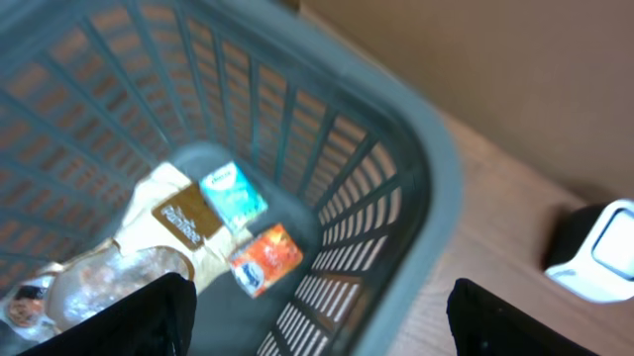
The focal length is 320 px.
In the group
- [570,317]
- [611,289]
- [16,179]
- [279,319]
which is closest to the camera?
[16,179]

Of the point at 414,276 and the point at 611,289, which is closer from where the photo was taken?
the point at 414,276

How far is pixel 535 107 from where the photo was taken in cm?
45.5

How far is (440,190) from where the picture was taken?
182 mm

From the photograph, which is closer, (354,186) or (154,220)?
(354,186)

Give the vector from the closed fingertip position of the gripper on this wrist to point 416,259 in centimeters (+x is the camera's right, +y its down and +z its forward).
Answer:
(5.2, 0.8, 7.1)

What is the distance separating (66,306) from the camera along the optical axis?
0.33m

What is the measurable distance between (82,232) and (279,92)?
0.28 meters

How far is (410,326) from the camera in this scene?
427 millimetres

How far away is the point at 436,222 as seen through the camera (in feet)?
0.57

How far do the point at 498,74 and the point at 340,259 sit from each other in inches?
14.28

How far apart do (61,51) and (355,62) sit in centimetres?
21.0

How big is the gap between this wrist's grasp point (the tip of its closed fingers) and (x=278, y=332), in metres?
0.26

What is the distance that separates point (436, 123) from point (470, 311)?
134 mm

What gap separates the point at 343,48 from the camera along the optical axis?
0.650ft

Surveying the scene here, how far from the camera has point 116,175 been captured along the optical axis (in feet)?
1.14

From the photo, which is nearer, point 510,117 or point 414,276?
point 414,276

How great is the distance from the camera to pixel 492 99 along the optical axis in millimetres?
489

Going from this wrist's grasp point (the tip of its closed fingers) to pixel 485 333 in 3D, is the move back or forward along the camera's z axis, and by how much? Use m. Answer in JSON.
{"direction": "back", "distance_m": 0.020}

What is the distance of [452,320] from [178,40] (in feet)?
0.91

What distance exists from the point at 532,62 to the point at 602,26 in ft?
0.26

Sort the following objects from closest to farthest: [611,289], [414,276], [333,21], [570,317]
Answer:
1. [414,276]
2. [611,289]
3. [570,317]
4. [333,21]

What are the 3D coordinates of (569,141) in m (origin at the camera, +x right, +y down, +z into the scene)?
(0.366, -0.055, 0.465)

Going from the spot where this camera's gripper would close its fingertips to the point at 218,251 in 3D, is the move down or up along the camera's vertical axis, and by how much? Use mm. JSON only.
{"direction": "down", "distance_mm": 52}

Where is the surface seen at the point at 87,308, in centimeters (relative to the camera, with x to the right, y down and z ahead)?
(-23.8, 13.3, 32.7)

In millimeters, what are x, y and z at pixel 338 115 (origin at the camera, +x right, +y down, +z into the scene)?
(14, -45, 229)

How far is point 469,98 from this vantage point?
51.6 cm
